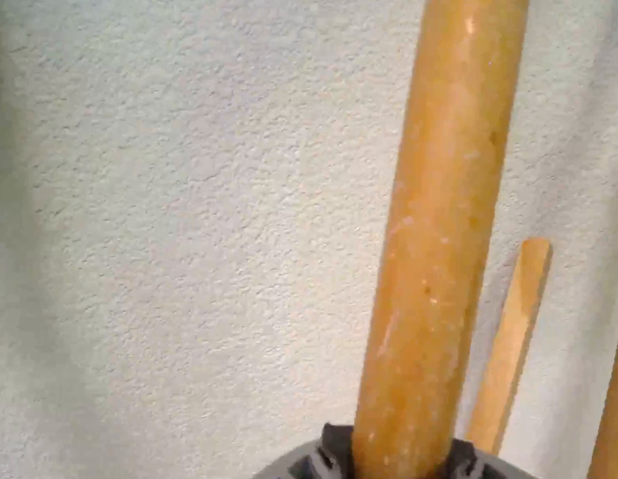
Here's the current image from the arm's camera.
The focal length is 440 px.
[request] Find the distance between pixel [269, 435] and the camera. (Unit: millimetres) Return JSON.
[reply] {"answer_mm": 287}
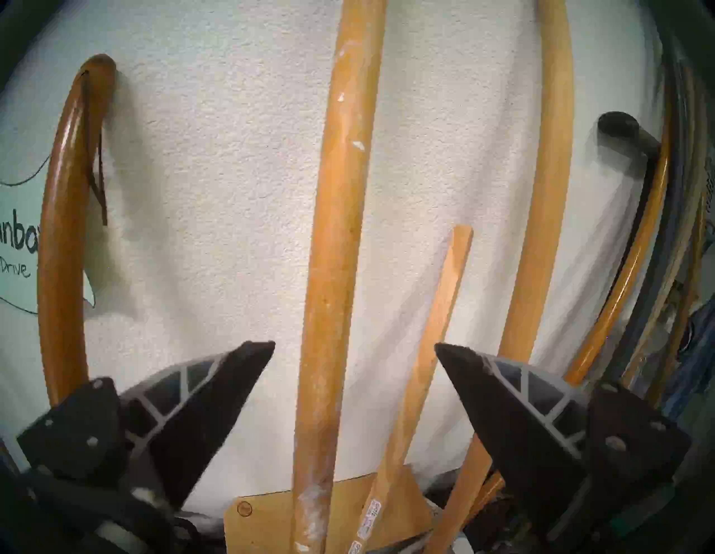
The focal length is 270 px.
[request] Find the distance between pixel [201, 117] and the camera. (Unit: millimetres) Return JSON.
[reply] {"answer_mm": 187}
